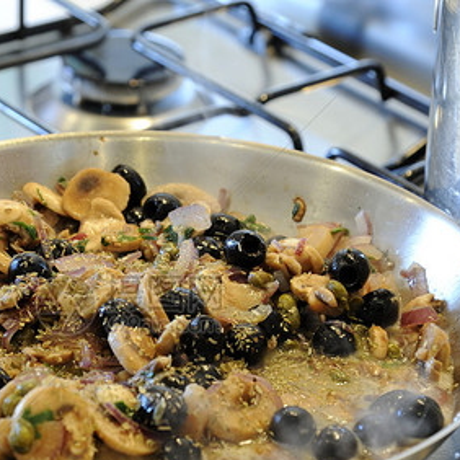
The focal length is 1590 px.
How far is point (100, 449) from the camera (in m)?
0.59
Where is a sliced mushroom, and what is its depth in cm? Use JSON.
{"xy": [53, 433], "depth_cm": 57.6}
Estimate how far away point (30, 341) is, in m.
0.67
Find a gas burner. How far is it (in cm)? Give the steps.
Pixel: (116, 88)
Edges: (31, 98), (204, 93)
Size in pixels = sqrt((204 - 31)^2 + (98 - 93)^2) = 173 px
Physical size ≈ 10.1 cm
Depth = focal length * physical size / size in pixels = 1590 * 10.1 / 173 = 92.8 cm
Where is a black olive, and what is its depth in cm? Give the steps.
Pixel: (160, 408)
Edges: (139, 400), (185, 418)
Size in pixels = sqrt((185 - 139)^2 + (418 - 400)^2) = 49 px
Physical size ≈ 1.8 cm
Depth = focal length * physical size / size in pixels = 1590 * 1.8 / 49 = 58.4 cm
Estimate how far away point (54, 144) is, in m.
0.76
